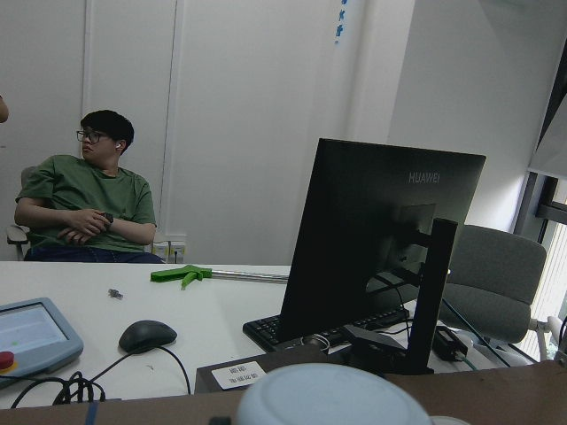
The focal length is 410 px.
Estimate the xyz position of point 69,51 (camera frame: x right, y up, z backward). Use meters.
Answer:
(-1.057, 0.785, -2.009)

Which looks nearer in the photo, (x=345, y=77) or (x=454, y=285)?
(x=454, y=285)

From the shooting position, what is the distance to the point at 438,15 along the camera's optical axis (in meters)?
1.826

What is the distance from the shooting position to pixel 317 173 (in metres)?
0.556

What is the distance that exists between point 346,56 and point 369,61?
12.1 cm

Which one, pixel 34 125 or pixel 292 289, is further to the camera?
pixel 34 125

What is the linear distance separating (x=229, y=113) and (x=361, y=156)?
1.853 metres

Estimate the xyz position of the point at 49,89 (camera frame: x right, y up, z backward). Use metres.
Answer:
(-1.167, 0.602, -2.027)

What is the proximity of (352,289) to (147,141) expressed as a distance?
1.837 metres

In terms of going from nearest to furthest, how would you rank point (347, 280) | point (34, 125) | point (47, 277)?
1. point (347, 280)
2. point (47, 277)
3. point (34, 125)

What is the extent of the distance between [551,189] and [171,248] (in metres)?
2.150

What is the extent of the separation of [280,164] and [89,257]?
4.250 feet

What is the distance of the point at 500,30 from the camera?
1.944m

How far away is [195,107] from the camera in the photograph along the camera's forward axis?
2265 mm

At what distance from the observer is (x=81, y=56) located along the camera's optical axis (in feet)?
6.655

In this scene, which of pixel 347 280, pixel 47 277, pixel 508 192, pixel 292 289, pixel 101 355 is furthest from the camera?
pixel 508 192

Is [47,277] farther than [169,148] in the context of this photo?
No

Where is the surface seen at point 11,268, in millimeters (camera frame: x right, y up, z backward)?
(-687, -145, -1026)

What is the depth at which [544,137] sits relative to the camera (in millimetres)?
2155

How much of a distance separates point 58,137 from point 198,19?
3.117 ft

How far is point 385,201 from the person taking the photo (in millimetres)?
668

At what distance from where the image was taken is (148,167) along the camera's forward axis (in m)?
2.269

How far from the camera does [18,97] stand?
1.994 meters
